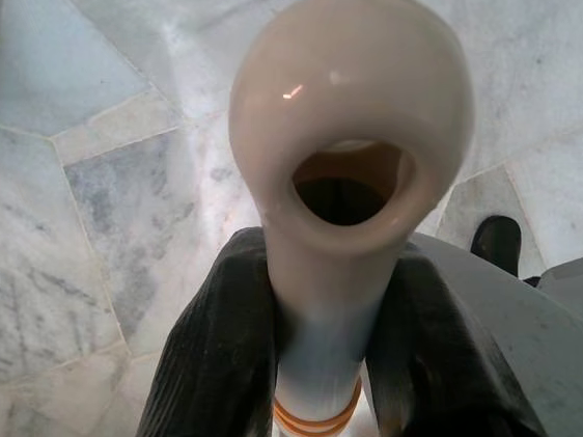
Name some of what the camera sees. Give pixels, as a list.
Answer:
- cream handle (350,103)

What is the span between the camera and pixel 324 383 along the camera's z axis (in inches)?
3.54

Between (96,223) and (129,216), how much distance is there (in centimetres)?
5.4

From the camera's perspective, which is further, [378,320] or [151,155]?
[151,155]

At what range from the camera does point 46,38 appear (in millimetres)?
630

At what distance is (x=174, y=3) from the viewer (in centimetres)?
62.0

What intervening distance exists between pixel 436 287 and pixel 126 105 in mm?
662

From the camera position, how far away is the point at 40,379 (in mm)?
704

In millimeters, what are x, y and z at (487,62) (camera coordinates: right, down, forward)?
(288, -229, 623)

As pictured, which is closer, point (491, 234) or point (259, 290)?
point (259, 290)

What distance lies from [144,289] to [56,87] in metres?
0.340

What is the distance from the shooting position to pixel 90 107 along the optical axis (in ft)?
2.112

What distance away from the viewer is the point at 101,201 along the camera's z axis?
669 mm

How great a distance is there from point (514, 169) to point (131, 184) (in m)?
0.591

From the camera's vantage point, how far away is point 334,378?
0.089m

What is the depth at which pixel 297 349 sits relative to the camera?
3.06 inches

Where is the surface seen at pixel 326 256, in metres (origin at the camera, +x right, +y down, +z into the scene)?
(0.005, 0.005, 0.061)
